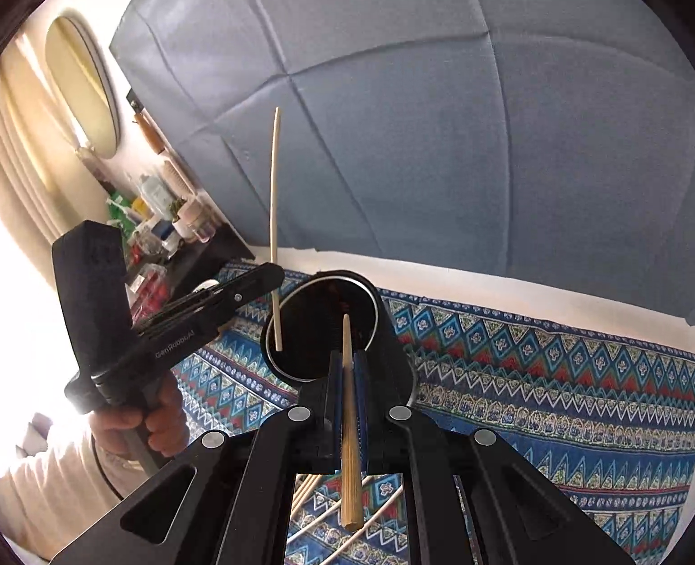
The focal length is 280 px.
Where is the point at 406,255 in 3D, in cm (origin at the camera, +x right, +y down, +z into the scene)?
(9.0, -4.1, 41.3)

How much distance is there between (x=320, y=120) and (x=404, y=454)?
31.3 centimetres

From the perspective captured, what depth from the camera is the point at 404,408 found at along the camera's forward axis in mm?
79

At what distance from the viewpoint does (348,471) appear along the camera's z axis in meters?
0.066

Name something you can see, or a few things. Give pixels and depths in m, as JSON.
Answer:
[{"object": "black holder", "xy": [320, 324], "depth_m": 0.268}]

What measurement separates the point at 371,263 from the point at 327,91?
0.923 ft

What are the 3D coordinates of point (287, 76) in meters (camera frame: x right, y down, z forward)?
(-0.064, -0.224, 0.235)

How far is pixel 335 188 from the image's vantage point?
36.1 cm

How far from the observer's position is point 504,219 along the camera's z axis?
267mm

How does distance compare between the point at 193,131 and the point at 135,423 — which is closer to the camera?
the point at 135,423

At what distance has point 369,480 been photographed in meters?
0.252

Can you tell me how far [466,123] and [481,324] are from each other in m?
0.239

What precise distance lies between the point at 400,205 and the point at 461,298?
151mm

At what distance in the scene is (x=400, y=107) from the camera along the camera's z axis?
22.1 cm

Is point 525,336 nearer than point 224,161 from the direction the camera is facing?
Yes

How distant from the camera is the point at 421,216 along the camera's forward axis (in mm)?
329

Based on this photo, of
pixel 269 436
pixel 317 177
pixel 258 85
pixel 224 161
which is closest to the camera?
pixel 269 436

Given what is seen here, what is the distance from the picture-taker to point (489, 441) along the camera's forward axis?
0.200ft
